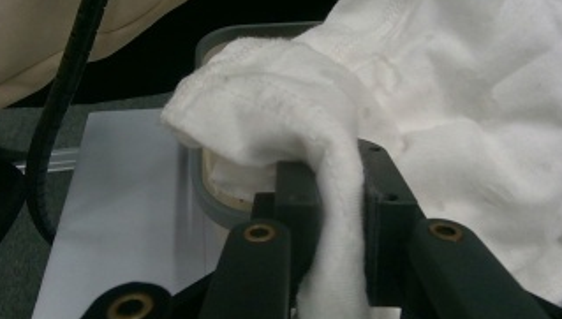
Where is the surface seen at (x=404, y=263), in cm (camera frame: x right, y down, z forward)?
(2.5, 2.1, 7.6)

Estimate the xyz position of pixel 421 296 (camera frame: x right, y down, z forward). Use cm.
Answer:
(2.6, 2.5, 6.9)

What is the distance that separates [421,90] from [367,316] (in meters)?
0.09

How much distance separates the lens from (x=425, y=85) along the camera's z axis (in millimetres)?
138

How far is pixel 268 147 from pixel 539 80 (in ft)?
0.33

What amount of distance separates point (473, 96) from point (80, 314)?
25.6 cm

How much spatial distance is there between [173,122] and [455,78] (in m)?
0.10

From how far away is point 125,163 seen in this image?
13.09 inches

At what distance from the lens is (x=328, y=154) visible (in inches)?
3.42

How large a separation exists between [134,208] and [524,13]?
277 mm

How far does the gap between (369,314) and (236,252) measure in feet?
0.11

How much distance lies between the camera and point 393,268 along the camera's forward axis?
7.7 centimetres

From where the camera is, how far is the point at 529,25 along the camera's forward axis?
0.12 m

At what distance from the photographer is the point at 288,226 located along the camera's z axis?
0.08 meters

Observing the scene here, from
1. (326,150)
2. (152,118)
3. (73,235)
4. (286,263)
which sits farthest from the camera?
(152,118)

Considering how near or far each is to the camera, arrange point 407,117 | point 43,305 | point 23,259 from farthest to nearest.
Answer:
point 23,259 → point 43,305 → point 407,117

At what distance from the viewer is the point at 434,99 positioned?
0.454 feet

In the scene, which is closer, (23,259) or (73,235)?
(73,235)

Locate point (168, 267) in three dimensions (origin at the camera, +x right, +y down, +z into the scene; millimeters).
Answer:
(-77, 74, 267)

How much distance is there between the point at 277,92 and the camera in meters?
0.09

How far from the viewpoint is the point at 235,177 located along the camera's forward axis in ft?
0.36

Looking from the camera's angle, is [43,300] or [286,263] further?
[43,300]
